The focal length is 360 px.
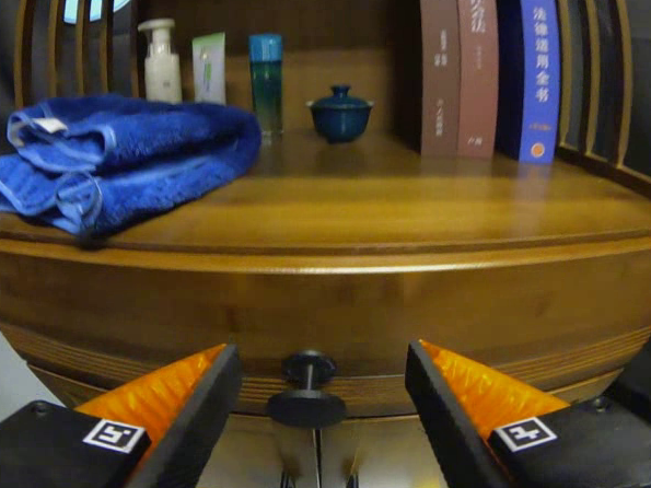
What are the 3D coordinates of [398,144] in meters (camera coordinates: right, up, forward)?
(0.078, 0.119, 0.360)

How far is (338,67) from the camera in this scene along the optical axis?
16.36 inches

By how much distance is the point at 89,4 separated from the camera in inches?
9.32

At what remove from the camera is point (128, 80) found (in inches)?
14.49

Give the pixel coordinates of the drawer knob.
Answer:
(307, 391)

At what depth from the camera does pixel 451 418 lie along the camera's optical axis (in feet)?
0.292

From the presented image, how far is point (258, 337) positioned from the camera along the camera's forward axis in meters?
0.155

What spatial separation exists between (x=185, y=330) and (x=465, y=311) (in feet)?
0.419

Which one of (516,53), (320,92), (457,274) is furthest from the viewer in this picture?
(320,92)

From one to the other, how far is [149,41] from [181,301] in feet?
1.224

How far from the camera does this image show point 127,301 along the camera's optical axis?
0.151m

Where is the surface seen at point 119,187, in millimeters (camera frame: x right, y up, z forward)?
(-107, 31, 162)

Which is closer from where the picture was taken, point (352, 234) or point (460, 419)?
point (460, 419)

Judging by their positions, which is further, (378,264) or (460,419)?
(378,264)

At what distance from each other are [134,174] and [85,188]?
0.120 feet

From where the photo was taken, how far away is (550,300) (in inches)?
5.82

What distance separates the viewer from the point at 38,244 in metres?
0.153

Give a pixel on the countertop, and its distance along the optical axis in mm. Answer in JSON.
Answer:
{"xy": [382, 210], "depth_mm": 190}

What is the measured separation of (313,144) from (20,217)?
286 mm
